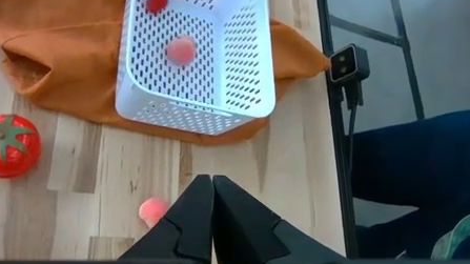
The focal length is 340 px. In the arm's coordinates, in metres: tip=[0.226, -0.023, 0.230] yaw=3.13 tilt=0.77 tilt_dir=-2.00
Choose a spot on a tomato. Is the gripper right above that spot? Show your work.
Tomato: at (5, 141)
Going straight down, the gripper lands at: (103, 234)
Offset right in the picture ≈ -0.091 m
Offset up in the picture ≈ 0.068 m
Picture right, in the arm's axes = (cos(yaw), sin(yaw)) = (cos(3.13), sin(3.13)) = (-1.000, 0.012)
Picture up, in the arm's axes = (-sin(yaw), cos(yaw)) = (-0.012, -1.000)
Move = offset right * picture right + offset up * picture up = -0.091 * (-1.000, 0.012) + 0.068 * (-0.012, -1.000) = (0.090, -0.069) m
New position = tip + move = (0.226, -0.023) + (0.090, -0.069) = (0.316, -0.092) m
Distance to move = sqrt(0.090^2 + (-0.069)^2) = 0.113 m
Lined up (within 0.02 m)? 0.113 >= 0.02, so no
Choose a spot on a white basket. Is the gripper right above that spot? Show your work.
White basket: at (182, 88)
Going straight down, the gripper lands at: (103, 234)
Offset right in the picture ≈ 0.076 m
Offset up in the picture ≈ 0.164 m
Picture right, in the arm's axes = (cos(yaw), sin(yaw)) = (cos(3.13), sin(3.13)) = (-1.000, 0.012)
Picture up, in the arm's axes = (-sin(yaw), cos(yaw)) = (-0.012, -1.000)
Move = offset right * picture right + offset up * picture up = 0.076 * (-1.000, 0.012) + 0.164 * (-0.012, -1.000) = (-0.078, -0.163) m
New position = tip + move = (0.226, -0.023) + (-0.078, -0.163) = (0.148, -0.186) m
Distance to move = sqrt((-0.078)^2 + (-0.163)^2) = 0.181 m
Lined up (within 0.02 m)? 0.181 >= 0.02, so no
